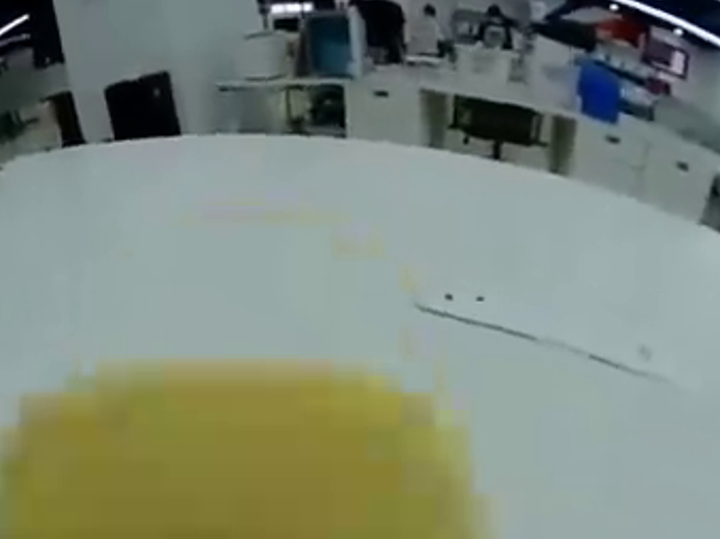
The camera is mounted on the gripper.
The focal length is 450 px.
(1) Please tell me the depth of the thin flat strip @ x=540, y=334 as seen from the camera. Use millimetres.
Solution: 415 mm
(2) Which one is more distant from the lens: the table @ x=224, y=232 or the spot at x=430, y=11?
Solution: The spot at x=430, y=11
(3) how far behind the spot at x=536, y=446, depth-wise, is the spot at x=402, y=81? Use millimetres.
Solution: 1856 mm
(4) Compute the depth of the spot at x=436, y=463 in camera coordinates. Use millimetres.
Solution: 284 mm
